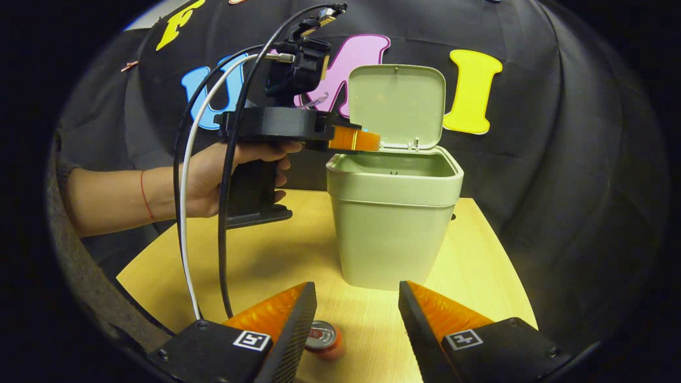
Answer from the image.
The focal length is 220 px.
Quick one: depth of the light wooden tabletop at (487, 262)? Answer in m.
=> Maybe 0.380 meters.
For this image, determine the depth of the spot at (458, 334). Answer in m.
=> I'd estimate 0.062 meters.
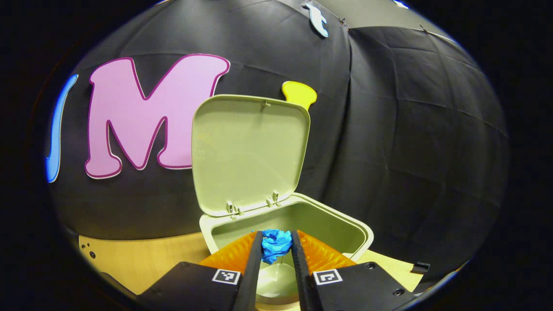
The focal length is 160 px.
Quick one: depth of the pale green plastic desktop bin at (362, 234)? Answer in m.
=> Maybe 0.180 meters.
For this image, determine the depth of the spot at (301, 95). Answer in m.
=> I'd estimate 0.503 meters.
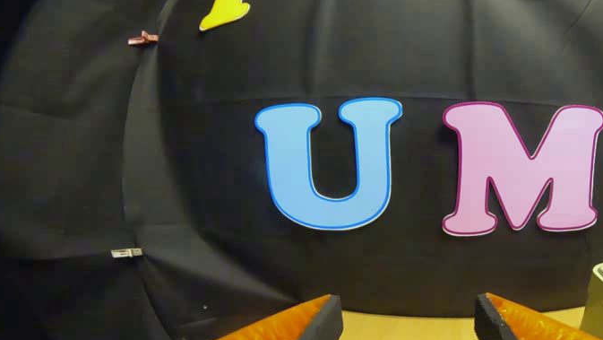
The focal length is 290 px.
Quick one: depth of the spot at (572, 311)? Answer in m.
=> Maybe 0.389 meters.
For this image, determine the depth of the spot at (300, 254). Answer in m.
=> I'd estimate 0.685 meters.
